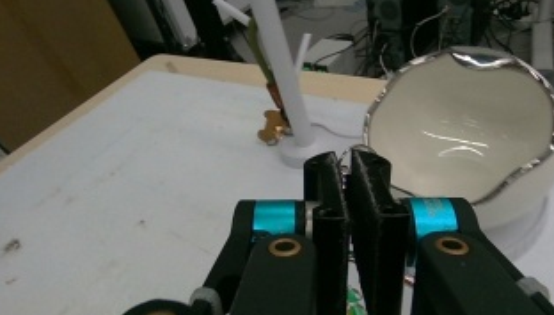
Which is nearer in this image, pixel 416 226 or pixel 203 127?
pixel 416 226

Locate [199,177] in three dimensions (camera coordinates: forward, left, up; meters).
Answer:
(0.436, 0.085, -0.022)

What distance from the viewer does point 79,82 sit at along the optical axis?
192.3cm

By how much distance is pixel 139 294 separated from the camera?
338 mm

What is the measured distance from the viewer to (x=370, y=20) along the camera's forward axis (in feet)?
5.254

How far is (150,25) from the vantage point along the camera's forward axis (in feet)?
7.450

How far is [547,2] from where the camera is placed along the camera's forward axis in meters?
1.443

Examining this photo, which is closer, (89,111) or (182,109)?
(182,109)

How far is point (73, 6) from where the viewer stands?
1.815 m

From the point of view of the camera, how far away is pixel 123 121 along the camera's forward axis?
585 millimetres

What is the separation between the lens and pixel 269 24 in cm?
31.7

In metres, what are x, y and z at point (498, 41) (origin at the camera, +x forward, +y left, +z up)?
(1.609, -0.952, 0.498)

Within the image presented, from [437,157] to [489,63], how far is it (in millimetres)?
88

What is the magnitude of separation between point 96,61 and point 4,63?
379 millimetres

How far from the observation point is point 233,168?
0.432 meters

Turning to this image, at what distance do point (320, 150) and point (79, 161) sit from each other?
342 mm

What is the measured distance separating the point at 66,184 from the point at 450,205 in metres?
0.519

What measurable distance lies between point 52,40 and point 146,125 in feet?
5.082

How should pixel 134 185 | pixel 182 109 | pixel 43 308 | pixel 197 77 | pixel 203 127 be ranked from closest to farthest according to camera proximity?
pixel 43 308
pixel 134 185
pixel 203 127
pixel 182 109
pixel 197 77

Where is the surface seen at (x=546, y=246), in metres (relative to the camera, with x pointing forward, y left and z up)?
(0.264, -0.195, -0.064)

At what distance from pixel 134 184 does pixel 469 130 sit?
1.191 feet

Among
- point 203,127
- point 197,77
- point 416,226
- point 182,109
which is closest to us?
point 416,226

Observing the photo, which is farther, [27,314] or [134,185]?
[134,185]
